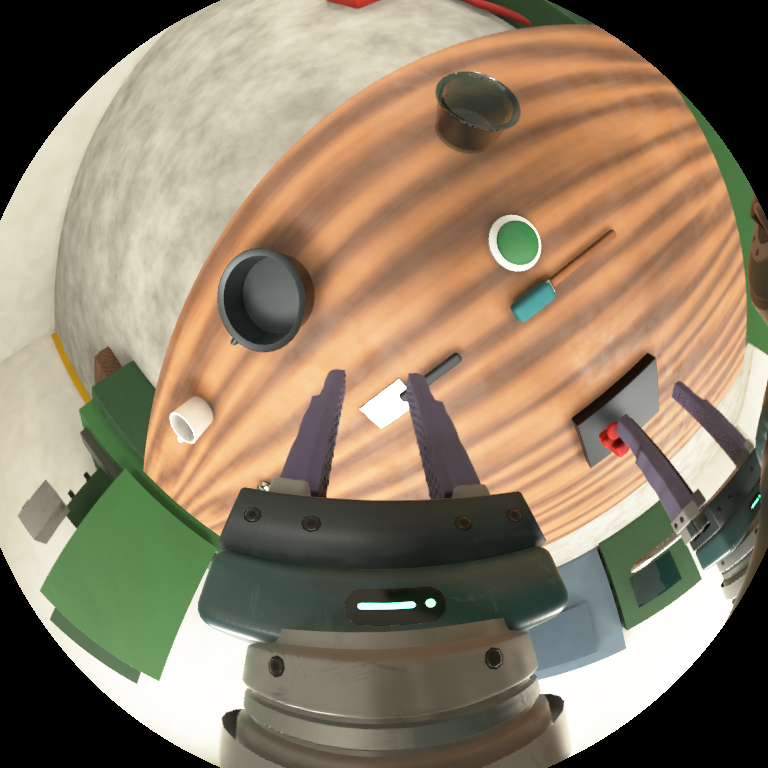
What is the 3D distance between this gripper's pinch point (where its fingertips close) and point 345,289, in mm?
100

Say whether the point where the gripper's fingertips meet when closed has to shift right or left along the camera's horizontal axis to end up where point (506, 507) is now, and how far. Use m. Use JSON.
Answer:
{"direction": "right", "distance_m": 0.039}

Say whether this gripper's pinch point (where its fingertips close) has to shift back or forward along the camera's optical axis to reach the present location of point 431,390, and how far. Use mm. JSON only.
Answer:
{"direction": "forward", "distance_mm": 86}

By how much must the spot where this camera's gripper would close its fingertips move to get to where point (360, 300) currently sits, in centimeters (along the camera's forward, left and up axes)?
(5.0, 1.6, 7.4)

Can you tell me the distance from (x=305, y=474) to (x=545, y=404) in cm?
27.2

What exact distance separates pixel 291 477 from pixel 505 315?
218 mm

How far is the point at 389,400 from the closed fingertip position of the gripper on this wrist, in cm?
9.5

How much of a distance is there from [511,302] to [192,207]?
4.817ft

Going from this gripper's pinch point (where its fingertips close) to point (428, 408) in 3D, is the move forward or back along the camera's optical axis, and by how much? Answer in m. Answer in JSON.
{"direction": "back", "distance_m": 0.044}

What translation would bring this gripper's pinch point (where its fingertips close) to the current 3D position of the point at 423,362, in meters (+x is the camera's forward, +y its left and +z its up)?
(0.072, -0.043, 0.020)

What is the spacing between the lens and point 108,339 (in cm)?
119.3

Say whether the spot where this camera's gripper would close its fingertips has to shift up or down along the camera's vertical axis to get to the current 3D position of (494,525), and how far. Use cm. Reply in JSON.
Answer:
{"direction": "down", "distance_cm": 3.7}

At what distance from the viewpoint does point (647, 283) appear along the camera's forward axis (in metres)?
0.160

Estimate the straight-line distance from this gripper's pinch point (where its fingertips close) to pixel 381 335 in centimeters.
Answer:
7.8

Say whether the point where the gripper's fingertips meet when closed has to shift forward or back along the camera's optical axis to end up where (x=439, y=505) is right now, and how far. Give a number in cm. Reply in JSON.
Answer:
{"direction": "back", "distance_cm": 10.9}

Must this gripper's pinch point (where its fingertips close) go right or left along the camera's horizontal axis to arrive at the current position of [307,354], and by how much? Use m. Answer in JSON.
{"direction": "left", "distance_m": 0.073}

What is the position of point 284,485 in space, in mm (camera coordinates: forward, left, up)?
(69, 31, -31)

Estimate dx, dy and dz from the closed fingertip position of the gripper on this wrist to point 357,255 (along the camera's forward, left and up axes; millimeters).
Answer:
(31, 18, 111)

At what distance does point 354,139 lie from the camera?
0.476 ft

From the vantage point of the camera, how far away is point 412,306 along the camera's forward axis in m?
0.216
